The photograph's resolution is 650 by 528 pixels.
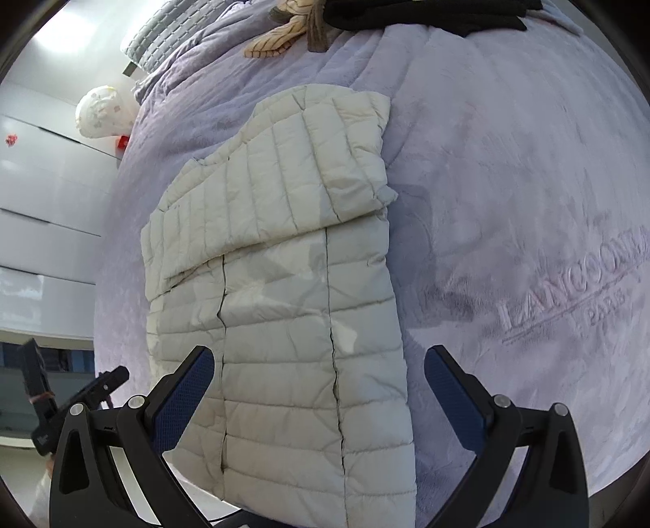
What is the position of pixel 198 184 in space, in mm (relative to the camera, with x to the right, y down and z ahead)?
(-216, -166, 379)

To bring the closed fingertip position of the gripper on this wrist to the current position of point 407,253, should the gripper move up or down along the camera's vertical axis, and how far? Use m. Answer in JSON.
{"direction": "up", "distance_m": 0.059}

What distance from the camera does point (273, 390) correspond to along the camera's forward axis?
232mm

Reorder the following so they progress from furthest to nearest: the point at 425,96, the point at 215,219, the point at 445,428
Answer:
the point at 215,219
the point at 425,96
the point at 445,428

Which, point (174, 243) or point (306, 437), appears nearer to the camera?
point (306, 437)

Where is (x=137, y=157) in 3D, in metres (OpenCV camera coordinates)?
(-0.752, -0.495, 0.727)

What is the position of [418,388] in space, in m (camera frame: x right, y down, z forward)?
(0.087, 0.098, 0.194)

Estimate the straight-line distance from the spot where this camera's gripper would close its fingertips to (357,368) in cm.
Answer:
9.3

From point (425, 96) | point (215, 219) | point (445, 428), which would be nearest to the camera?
point (445, 428)

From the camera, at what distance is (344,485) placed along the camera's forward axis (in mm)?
173

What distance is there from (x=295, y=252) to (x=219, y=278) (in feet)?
0.392

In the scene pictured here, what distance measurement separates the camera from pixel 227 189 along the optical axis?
0.305 meters

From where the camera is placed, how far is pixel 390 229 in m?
0.230

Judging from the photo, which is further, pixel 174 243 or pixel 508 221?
pixel 174 243

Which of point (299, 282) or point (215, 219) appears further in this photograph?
point (215, 219)

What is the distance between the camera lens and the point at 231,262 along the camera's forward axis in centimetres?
29.4

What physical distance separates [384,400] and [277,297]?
144 mm

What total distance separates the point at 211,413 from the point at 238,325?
0.127 meters

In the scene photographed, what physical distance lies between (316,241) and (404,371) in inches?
5.70

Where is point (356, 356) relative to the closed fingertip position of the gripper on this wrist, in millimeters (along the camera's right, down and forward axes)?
(30, 33, 79)

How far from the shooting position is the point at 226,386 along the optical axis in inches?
10.25

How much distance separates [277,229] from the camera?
259mm

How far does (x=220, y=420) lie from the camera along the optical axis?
0.829ft

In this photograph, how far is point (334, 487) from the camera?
0.173 m

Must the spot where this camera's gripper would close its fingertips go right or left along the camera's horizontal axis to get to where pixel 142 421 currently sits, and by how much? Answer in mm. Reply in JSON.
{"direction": "left", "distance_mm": 58}

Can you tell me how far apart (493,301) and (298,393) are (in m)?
0.198

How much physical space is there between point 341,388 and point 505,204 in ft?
0.753
